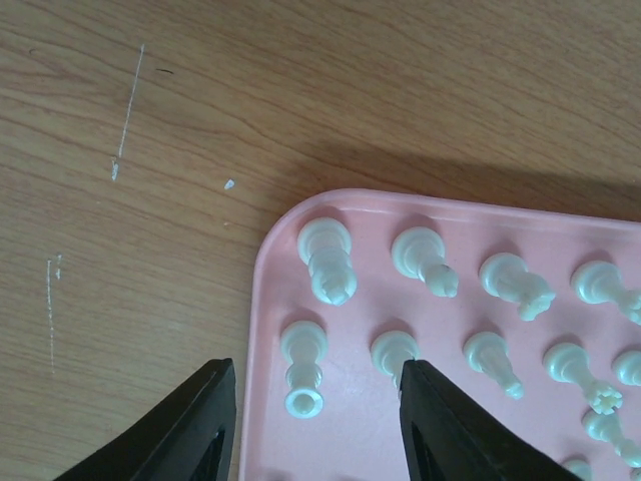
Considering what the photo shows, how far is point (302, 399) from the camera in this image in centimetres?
12.4

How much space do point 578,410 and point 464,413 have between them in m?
0.16

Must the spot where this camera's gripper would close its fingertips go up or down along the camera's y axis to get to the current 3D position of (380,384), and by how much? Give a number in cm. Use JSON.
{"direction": "down", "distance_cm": 2.7}

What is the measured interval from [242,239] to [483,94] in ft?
0.33

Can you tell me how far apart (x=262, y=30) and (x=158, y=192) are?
2.61 inches

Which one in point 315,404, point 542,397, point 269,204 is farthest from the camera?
point 542,397

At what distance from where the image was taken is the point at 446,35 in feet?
0.42

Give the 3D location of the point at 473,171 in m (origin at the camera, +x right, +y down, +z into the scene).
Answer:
(0.058, -0.026, 0.144)

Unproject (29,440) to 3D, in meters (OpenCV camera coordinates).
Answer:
(-0.129, 0.089, 0.174)

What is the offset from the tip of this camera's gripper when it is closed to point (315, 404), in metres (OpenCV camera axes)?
(-0.001, 0.017, 0.029)

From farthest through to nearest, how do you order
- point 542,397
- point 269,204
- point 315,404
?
point 542,397, point 269,204, point 315,404

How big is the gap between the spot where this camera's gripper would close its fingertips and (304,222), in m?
0.06

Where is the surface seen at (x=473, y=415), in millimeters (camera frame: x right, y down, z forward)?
(26, 28, 64)

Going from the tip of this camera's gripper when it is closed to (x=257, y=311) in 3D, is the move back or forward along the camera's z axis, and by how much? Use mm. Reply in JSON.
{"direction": "forward", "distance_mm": 48}

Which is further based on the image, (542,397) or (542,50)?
(542,397)

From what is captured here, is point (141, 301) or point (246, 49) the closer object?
point (246, 49)

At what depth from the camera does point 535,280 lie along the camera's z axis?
5.10 inches

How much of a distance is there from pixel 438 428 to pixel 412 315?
9.3 cm

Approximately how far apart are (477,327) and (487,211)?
2.09 inches

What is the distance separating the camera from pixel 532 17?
0.13 meters

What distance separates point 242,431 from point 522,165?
154 millimetres

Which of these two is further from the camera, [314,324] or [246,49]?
[314,324]

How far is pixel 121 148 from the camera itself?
0.14 m

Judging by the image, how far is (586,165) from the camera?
0.477 feet

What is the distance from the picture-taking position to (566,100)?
0.451 ft

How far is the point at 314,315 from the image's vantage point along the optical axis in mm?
157

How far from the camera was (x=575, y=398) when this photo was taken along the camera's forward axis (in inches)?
6.96
